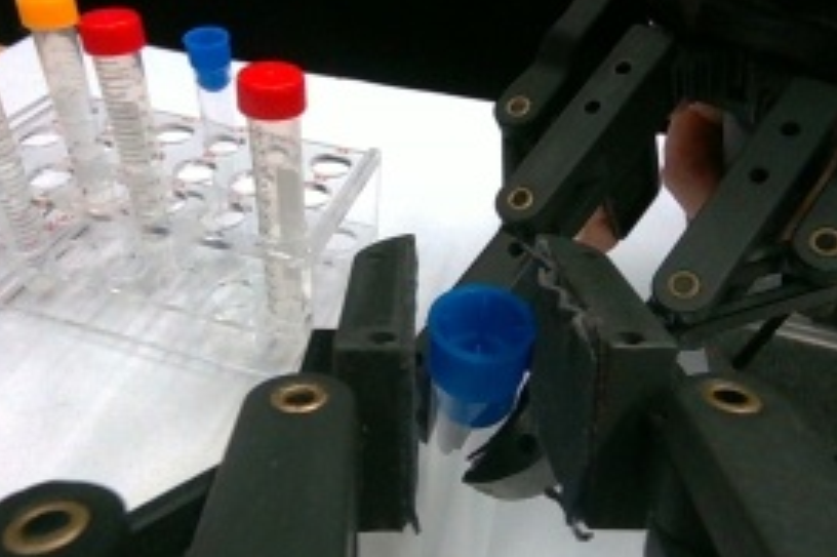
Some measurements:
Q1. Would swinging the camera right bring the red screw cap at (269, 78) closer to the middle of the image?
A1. No

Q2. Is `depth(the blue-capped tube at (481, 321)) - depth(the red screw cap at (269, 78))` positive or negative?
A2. Negative

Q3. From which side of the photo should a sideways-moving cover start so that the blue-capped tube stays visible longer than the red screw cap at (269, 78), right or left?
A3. Left

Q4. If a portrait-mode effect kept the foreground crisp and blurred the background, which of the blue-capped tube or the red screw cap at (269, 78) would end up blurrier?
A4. The red screw cap

